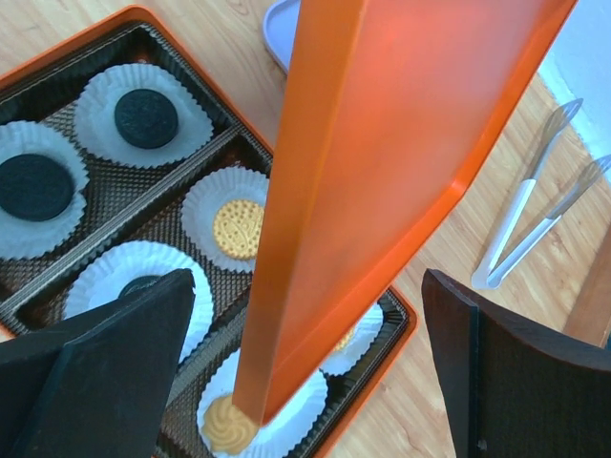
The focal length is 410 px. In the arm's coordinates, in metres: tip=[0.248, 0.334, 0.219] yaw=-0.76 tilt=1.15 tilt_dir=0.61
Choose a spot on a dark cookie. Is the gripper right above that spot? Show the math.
Dark cookie: pixel (32, 181)
Where the gripper would land: (217, 305)
Offset right in the picture: about -0.128 m
Offset up in the picture: about 0.077 m
Picture right, in the arm's axes = (cos(yaw), sin(yaw)) = (cos(-0.76), sin(-0.76)) = (0.725, -0.689)
Picture up, in the arm's axes = (-sin(yaw), cos(yaw)) = (0.689, 0.725)
Move = offset right * picture right + offset up * picture up = -0.128 * (0.725, -0.689) + 0.077 * (0.689, 0.725) = (-0.040, 0.144) m
New position = tip + move = (0.248, 0.334) + (-0.040, 0.144) = (0.208, 0.478) m
Distance to move = sqrt((-0.040)^2 + 0.144^2) = 0.149 m
Lined up (within 0.02 m)? 0.149 >= 0.02, so no
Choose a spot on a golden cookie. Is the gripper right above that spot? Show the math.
Golden cookie: pixel (238, 218)
Where the gripper would land: (217, 305)
Offset right in the picture: about 0.012 m
Offset up in the picture: about 0.068 m
Picture right, in the arm's axes = (cos(yaw), sin(yaw)) = (cos(-0.76), sin(-0.76)) = (0.725, -0.689)
Picture up, in the arm's axes = (-sin(yaw), cos(yaw)) = (0.689, 0.725)
Move = offset right * picture right + offset up * picture up = 0.012 * (0.725, -0.689) + 0.068 * (0.689, 0.725) = (0.056, 0.041) m
New position = tip + move = (0.248, 0.334) + (0.056, 0.041) = (0.304, 0.375) m
Distance to move = sqrt(0.056^2 + 0.041^2) = 0.069 m
Lined up (within 0.02 m)? 0.069 >= 0.02, so no
